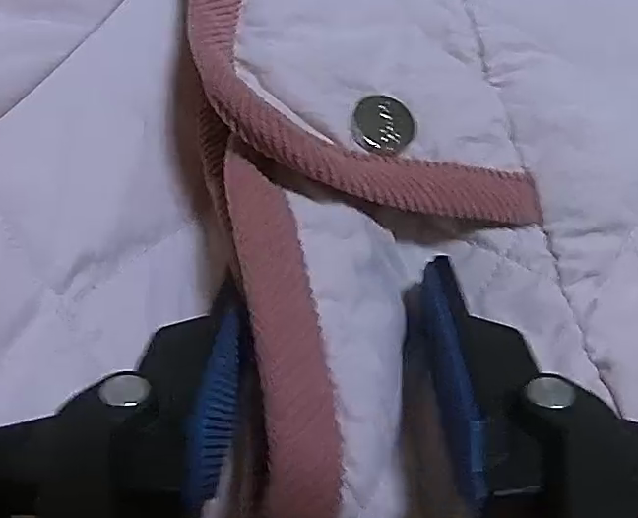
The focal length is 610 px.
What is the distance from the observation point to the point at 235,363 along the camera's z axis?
99 mm

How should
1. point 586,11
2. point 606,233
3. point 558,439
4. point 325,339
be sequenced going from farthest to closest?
point 586,11 > point 606,233 > point 325,339 > point 558,439

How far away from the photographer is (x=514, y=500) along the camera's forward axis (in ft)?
0.229

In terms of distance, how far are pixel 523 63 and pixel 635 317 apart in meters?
0.067

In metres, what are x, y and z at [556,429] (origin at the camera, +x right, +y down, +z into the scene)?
(0.030, 0.023, 0.073)

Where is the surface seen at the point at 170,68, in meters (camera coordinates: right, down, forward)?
(-0.036, -0.044, 0.136)

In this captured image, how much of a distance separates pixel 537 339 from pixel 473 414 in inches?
1.59

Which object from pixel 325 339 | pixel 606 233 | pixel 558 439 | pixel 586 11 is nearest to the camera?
pixel 558 439

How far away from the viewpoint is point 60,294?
10.9cm

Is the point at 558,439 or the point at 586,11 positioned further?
the point at 586,11

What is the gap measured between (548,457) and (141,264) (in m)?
0.082

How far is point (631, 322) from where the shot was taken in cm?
11.7

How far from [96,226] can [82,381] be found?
0.031 meters

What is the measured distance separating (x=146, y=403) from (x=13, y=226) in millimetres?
55

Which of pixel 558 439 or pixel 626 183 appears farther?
pixel 626 183

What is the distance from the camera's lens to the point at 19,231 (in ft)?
0.365

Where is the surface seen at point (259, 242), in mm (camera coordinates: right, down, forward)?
(-10, -3, 105)

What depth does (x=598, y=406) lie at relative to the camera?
0.249 feet

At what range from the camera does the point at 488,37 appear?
139 millimetres

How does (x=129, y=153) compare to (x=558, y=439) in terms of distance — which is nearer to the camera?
(x=558, y=439)

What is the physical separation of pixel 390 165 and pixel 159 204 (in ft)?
0.157

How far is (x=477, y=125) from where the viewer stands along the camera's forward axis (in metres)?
0.128

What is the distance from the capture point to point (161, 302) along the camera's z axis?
0.115 metres
